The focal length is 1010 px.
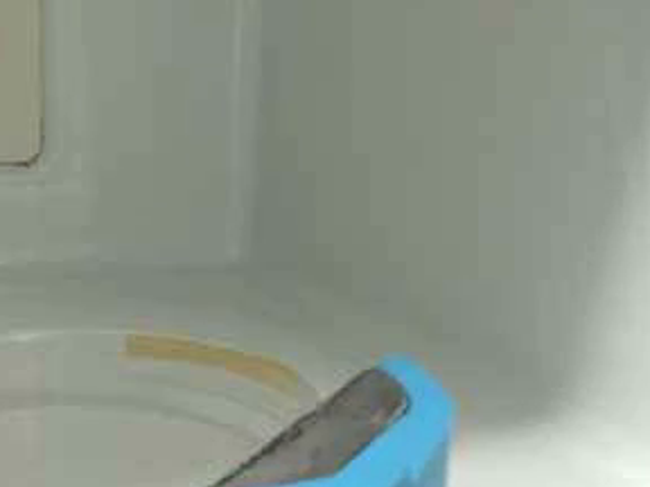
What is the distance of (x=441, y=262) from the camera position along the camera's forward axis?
0.281 meters

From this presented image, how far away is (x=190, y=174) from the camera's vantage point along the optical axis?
0.353 meters

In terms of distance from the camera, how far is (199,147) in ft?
1.156

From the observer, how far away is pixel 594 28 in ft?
0.739

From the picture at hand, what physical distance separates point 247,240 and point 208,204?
1.9cm

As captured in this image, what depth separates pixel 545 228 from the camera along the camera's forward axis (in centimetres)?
24.4

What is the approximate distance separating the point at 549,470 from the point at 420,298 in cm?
8.9

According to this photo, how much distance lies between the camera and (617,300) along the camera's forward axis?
0.734 ft

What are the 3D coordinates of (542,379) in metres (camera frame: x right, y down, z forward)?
(0.053, 0.033, 0.245)

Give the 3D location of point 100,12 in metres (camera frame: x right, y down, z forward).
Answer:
(-0.070, -0.073, 0.327)

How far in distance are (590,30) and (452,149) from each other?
57mm

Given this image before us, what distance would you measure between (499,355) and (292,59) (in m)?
0.132

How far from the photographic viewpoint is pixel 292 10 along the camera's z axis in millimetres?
336

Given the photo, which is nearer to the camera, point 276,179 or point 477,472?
point 477,472

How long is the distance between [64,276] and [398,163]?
0.114 metres

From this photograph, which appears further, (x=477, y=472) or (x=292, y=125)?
(x=292, y=125)

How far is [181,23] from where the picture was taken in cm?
33.8

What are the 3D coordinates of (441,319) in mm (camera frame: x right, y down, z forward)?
(32, 21, 282)

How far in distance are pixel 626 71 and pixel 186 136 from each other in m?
0.173

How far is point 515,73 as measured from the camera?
0.250 meters
